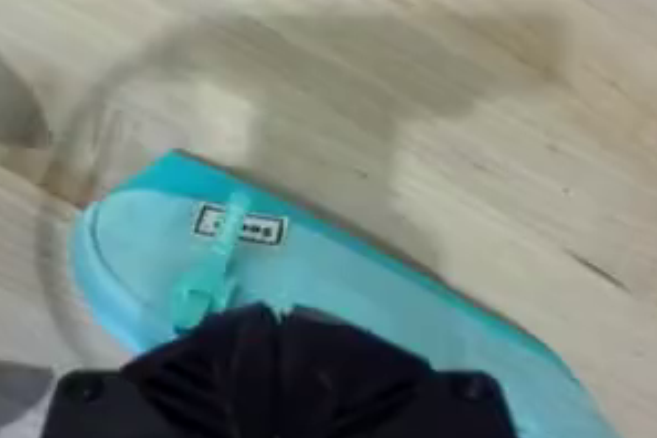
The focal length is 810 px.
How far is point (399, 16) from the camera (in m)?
0.33
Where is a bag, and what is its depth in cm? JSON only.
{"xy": [162, 246], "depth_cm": 28.5}
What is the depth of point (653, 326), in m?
0.36
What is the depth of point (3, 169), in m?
0.34
